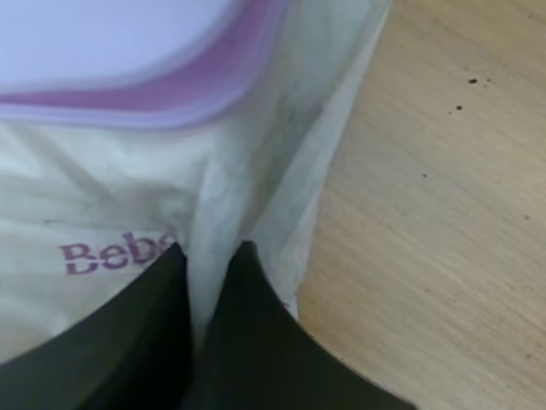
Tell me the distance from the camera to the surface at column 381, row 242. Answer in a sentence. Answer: Seen from the camera, the surface at column 381, row 242 lies at a depth of 16.6 centimetres.
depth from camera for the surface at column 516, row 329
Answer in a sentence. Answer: Relative to the camera, the surface at column 516, row 329 sits at a depth of 16.3 centimetres.
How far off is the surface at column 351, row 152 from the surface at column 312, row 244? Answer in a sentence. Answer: The surface at column 351, row 152 lies at a distance from the surface at column 312, row 244 of about 3.3 centimetres.
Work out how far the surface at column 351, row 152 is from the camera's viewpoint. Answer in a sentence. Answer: The camera is separated from the surface at column 351, row 152 by 17.5 centimetres.
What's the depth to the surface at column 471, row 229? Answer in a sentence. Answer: The surface at column 471, row 229 lies at roughly 17.2 centimetres from the camera.
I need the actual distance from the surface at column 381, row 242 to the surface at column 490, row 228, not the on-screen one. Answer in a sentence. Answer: Between the surface at column 381, row 242 and the surface at column 490, row 228, the distance is 3.6 centimetres.
